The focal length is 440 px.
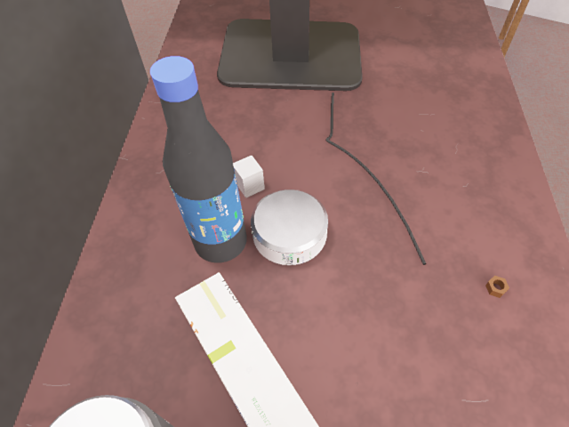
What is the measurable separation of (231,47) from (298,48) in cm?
11.4

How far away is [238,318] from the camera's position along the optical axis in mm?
411

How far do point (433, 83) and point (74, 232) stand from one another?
75.9 centimetres

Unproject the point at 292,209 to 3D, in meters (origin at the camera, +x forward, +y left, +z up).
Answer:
(0.486, -0.009, 0.004)

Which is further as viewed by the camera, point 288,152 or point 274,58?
point 274,58

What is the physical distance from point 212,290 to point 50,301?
0.586 metres

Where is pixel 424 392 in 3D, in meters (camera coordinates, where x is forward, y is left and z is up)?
(0.403, -0.132, -0.169)

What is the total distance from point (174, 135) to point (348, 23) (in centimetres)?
50.2

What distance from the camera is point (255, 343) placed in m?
0.396

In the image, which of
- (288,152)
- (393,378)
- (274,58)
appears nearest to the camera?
(393,378)

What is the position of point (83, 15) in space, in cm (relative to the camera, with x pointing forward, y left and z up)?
(93.8, 41.4, 40.8)

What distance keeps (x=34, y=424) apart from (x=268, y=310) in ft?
0.746

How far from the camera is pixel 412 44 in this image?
0.716 metres

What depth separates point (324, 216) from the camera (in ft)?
1.575

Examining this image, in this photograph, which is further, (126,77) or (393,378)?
(126,77)

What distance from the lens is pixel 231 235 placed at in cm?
45.8

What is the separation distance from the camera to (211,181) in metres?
0.381

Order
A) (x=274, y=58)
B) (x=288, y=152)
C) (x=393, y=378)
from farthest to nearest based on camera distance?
(x=274, y=58)
(x=288, y=152)
(x=393, y=378)

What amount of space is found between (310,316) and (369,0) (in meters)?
0.619

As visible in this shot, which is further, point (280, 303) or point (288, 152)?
point (288, 152)

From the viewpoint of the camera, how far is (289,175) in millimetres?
560

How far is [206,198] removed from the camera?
1.299 ft

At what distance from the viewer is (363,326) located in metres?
0.442
